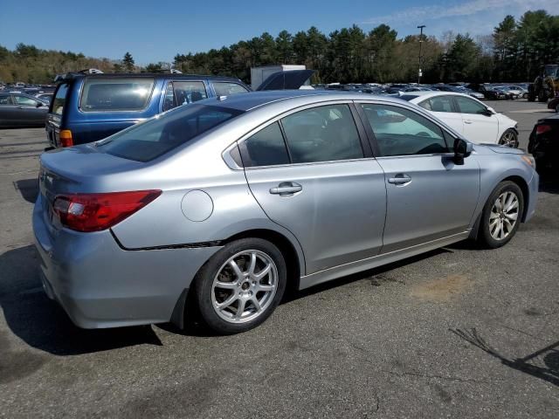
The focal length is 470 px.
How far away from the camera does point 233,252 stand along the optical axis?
2.97 m

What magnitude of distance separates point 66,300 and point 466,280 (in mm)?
3150

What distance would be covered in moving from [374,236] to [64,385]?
233 centimetres

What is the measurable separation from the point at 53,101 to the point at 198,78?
94.9 inches

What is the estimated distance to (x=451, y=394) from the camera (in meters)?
2.57

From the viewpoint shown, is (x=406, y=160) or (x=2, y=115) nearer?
(x=406, y=160)

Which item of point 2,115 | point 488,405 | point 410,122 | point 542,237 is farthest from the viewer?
point 2,115

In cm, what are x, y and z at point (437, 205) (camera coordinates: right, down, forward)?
(134, -3, 402)

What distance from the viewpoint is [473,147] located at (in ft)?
14.8

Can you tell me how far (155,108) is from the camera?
721 cm

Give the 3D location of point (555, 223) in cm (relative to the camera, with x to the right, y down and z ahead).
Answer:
(337, 17, 578)

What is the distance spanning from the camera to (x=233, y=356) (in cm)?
293

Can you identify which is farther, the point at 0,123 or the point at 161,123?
the point at 0,123

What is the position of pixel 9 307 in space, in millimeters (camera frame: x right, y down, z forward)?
(-2059, 748, 3596)

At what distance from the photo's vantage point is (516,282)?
4.04 m

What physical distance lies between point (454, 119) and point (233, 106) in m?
7.42

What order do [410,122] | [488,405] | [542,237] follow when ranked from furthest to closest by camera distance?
1. [542,237]
2. [410,122]
3. [488,405]

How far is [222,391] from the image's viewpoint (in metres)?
2.60

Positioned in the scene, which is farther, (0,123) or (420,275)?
(0,123)

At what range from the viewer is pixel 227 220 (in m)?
2.89

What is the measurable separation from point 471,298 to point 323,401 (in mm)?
1799

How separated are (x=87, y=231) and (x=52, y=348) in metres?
0.95

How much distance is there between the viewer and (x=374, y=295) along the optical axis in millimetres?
3799
